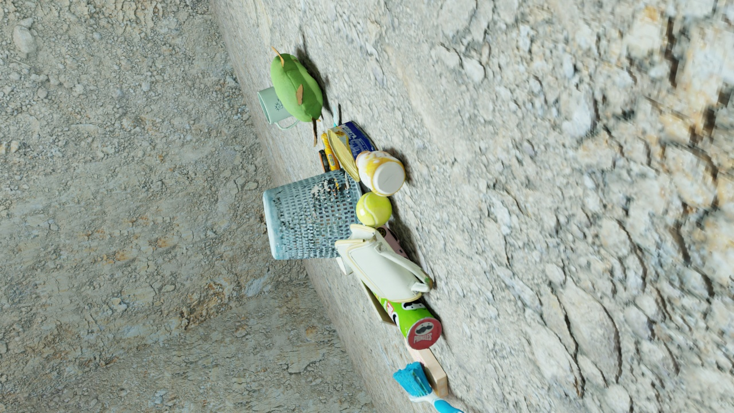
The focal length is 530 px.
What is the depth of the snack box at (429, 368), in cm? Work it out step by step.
Endpoints: (405, 340), (443, 397)
Physical size: about 15.3 cm
Size in the image = sqrt((443 - 405)^2 + (397 - 340)^2) = 69 px
Distance = focal length * physical size / size in the image = 530 * 15.3 / 69 = 117.5 cm
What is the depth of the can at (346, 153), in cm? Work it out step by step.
Endpoints: (330, 128), (359, 181)
Physical size: about 11.1 cm
Size in the image = sqrt((359 - 330)^2 + (181 - 128)^2) = 60 px
Distance = focal length * physical size / size in the image = 530 * 11.1 / 60 = 98.0 cm
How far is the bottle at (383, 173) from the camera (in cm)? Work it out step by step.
Endpoints: (358, 173), (405, 173)
Physical size: about 7.5 cm
Size in the image = 405 - 358 = 47 px
Distance = focal length * physical size / size in the image = 530 * 7.5 / 47 = 84.6 cm
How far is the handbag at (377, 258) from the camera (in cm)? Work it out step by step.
Endpoints: (350, 225), (428, 292)
Physical size: about 18.6 cm
Size in the image = sqrt((428 - 350)^2 + (292 - 225)^2) = 103 px
Distance = focal length * physical size / size in the image = 530 * 18.6 / 103 = 95.7 cm
